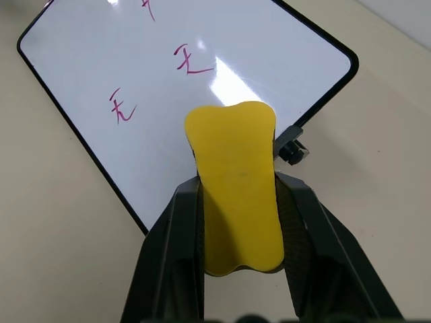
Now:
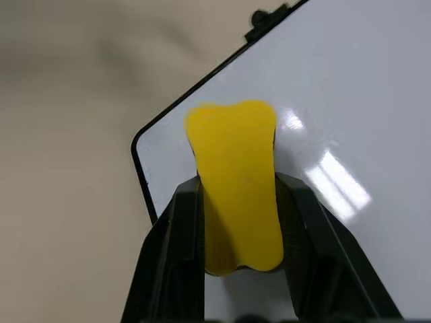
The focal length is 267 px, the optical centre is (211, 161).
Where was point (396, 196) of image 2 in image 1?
[132, 38]
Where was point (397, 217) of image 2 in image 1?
[132, 46]
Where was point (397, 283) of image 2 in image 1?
[131, 69]
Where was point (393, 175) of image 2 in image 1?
[131, 30]
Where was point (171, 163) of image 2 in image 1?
[41, 49]
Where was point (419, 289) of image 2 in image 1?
[137, 69]
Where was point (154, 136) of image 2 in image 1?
[28, 37]
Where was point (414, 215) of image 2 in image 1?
[137, 44]
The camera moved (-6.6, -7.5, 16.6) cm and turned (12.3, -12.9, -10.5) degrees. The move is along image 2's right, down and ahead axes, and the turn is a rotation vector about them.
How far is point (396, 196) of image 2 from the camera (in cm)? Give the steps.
Match in image 1: (132, 38)
Lens distortion: small
Corrected for the turn = (132, 38) rotated by (-12.3, 12.9, 10.5) degrees = (214, 99)
Parallax in x = 214 - 396 = -182 px
Pixels from centre = 214 - 211 = 3 px
Depth = (focal length * move right - pixels from centre * move ahead) / parallax = (267 * (-6.6) - 3 * 16.6) / (-182) = (-1762.2 - 49.8) / (-182) = -1812 / (-182) = 10.0 cm
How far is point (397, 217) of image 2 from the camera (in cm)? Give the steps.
Match in image 1: (132, 46)
Lens distortion: small
Corrected for the turn = (132, 46) rotated by (-12.3, 12.9, 10.5) degrees = (212, 106)
Parallax in x = 212 - 397 = -185 px
Pixels from centre = 212 - 211 = 1 px
Depth = (focal length * move right - pixels from centre * move ahead) / parallax = (267 * (-6.6) - 1 * 16.6) / (-185) = (-1762.2 - 16.6) / (-185) = -1778.8 / (-185) = 9.6 cm
